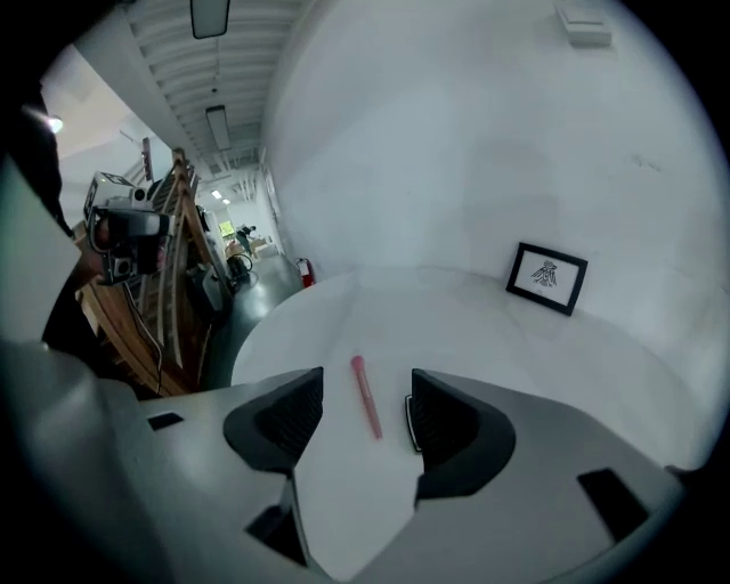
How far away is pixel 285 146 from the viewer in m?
1.260

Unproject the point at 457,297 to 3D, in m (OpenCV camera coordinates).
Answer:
(0.203, 0.017, 0.352)

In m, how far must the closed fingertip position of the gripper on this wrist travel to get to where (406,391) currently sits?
0.134

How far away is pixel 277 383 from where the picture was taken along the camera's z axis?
0.069 m

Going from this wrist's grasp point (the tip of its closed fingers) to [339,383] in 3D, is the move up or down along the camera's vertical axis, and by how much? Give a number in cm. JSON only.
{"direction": "down", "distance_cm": 7.9}

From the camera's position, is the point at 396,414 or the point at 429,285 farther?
the point at 429,285

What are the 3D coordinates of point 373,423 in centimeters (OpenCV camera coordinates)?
(0.9, 15.4, 16.8)

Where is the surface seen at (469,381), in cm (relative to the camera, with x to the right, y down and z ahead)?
(5.2, 4.6, 7.3)

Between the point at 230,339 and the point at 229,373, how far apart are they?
19.17 inches

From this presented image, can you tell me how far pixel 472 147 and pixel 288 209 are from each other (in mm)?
2102

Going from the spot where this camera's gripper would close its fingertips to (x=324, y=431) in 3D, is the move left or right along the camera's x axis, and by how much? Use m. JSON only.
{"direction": "left", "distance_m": 0.041}

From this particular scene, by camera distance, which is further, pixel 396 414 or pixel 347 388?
pixel 347 388

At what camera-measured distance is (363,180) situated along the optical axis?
660 mm

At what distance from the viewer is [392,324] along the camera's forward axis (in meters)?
0.315

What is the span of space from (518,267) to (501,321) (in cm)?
14.5

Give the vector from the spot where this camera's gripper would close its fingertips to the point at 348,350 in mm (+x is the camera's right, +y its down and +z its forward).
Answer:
(-21, 48, 168)

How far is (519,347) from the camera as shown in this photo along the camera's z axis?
8.25 inches

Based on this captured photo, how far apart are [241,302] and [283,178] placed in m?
1.703

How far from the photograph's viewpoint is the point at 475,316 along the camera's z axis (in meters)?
0.290

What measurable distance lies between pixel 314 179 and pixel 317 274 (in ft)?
3.133

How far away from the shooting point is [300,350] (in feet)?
0.942

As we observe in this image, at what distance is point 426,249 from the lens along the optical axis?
54.3 cm

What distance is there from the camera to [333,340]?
301 millimetres

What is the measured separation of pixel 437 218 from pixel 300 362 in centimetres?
50.0

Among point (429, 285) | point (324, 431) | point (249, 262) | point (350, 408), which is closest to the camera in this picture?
point (324, 431)

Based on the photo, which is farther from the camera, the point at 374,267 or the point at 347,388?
the point at 374,267

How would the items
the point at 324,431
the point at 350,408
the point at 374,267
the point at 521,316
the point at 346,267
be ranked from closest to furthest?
the point at 324,431
the point at 350,408
the point at 521,316
the point at 374,267
the point at 346,267
